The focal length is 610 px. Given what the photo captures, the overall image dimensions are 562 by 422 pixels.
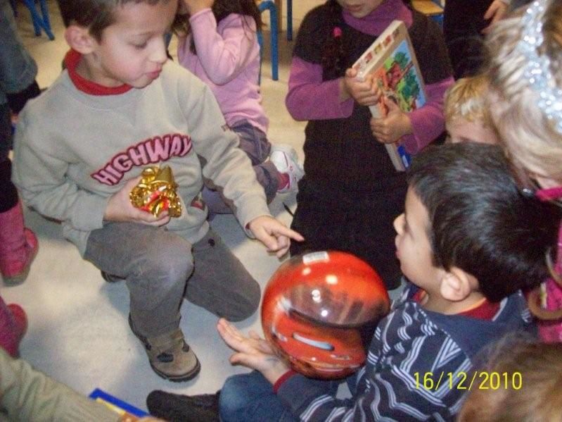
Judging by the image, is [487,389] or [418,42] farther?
[418,42]

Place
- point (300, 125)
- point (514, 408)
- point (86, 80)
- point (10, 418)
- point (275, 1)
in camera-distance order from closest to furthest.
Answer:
point (514, 408), point (10, 418), point (86, 80), point (300, 125), point (275, 1)

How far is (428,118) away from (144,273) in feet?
2.75

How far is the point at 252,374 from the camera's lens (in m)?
1.40

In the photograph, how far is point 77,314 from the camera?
5.65 feet

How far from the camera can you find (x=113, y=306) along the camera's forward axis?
1748 mm

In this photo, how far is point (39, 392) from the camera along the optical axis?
3.61 ft

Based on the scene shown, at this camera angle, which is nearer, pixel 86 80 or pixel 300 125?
pixel 86 80

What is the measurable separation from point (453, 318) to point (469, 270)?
8cm

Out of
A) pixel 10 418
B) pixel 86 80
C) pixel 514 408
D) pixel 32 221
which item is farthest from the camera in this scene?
pixel 32 221

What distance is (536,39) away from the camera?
2.90 feet

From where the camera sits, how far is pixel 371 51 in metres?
1.47

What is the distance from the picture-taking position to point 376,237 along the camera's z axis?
180 cm

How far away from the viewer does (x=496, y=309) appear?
1036mm

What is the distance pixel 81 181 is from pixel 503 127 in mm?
983

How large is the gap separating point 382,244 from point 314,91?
507mm

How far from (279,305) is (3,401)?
542mm

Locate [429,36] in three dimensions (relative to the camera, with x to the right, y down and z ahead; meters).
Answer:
(0.40, -0.47, 1.63)

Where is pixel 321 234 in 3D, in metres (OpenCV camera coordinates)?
(0.12, 0.07, 1.83)

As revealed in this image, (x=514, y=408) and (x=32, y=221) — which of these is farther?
(x=32, y=221)

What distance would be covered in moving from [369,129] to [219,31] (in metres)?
0.63

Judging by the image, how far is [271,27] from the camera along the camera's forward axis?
112 inches

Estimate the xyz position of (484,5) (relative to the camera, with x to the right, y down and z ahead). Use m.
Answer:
(0.79, -0.79, 2.34)
